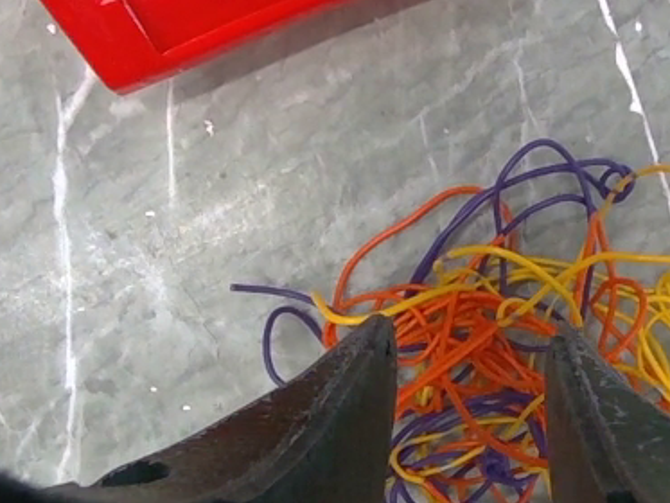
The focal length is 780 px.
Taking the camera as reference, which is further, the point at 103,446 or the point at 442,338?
the point at 103,446

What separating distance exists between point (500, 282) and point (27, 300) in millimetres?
133

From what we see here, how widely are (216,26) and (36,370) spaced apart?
111 mm

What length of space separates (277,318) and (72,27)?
9.4cm

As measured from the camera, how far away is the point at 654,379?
229 mm

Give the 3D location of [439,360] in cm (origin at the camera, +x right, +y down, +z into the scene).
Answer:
(3.0, 3.1, 22.0)

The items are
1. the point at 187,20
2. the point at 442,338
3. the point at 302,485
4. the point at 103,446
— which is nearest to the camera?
the point at 302,485

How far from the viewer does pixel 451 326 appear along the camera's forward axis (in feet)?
0.731

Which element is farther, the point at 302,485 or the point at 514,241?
the point at 514,241

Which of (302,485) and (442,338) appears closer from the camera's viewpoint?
(302,485)

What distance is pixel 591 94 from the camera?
23.0 cm

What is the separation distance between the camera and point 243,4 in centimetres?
19.8

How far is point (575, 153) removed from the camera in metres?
0.231

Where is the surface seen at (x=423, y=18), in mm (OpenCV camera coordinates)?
(27, -70, 231)

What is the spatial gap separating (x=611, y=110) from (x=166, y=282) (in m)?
0.143

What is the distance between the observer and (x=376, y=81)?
0.233m

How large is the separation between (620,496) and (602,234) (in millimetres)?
178

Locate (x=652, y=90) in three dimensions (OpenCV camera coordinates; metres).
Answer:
(0.099, -0.051, 0.229)

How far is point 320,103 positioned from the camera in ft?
0.766

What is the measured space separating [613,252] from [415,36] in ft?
0.293

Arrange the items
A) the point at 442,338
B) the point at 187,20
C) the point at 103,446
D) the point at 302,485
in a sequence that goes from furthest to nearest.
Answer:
the point at 103,446 > the point at 442,338 > the point at 187,20 > the point at 302,485

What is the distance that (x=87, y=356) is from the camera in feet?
0.784

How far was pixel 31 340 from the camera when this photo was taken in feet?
0.786
